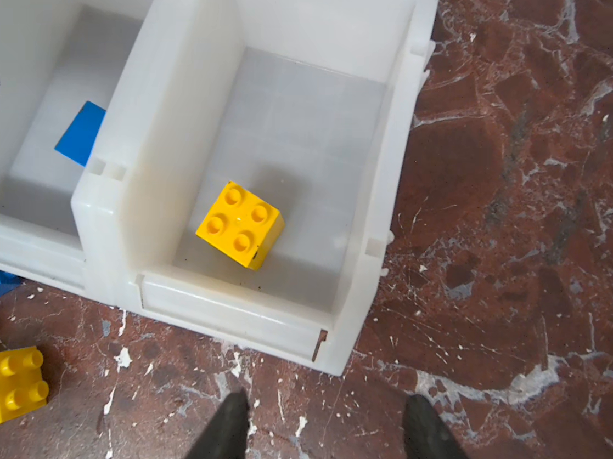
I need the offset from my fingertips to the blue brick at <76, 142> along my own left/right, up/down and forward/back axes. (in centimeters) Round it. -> 13 centimetres left, 2 centimetres up, 14 centimetres forward
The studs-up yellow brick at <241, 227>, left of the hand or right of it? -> left
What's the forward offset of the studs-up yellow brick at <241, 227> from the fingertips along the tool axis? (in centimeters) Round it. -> 10 centimetres
